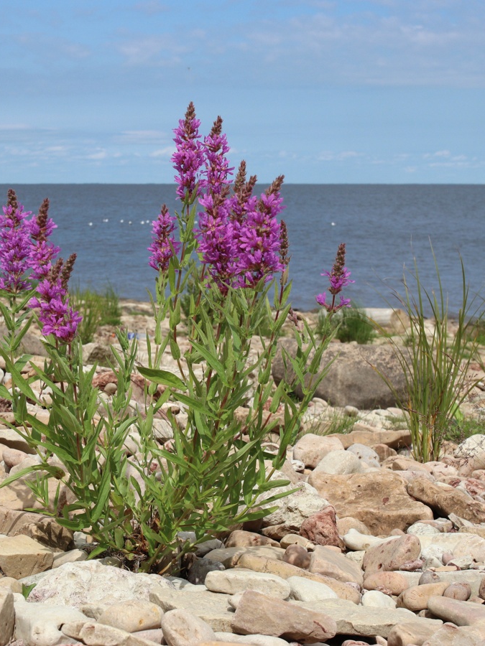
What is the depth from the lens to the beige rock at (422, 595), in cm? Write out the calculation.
Edge pixels: (397, 601), (444, 590)
Actual size parallel to the image plane ≈ 19.8 cm
Apparent size = sqrt((444 - 397)^2 + (601 - 590)^2) = 48 px
Focal length ≈ 800 px
Depth = focal length * actual size / apparent size = 800 * 19.8 / 48 = 330.0 cm
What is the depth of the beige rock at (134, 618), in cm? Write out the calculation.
Edge pixels: (97, 617), (161, 622)
Actual size parallel to the image plane ≈ 21.7 cm
Apparent size = sqrt((161 - 97)^2 + (622 - 617)^2) = 64 px
Depth = focal length * actual size / apparent size = 800 * 21.7 / 64 = 271.2 cm
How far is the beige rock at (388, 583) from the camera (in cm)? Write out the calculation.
Edge pixels: (365, 577), (408, 586)
Actual size parallel to the image plane ≈ 19.0 cm
Apparent size = sqrt((408 - 365)^2 + (586 - 577)^2) = 44 px
Depth = focal length * actual size / apparent size = 800 * 19.0 / 44 = 345.5 cm
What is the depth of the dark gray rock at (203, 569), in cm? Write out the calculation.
Edge pixels: (188, 569), (225, 569)
Actual size parallel to the image plane ≈ 15.8 cm
Apparent size = 225 - 188 = 37 px
Depth = focal length * actual size / apparent size = 800 * 15.8 / 37 = 341.6 cm
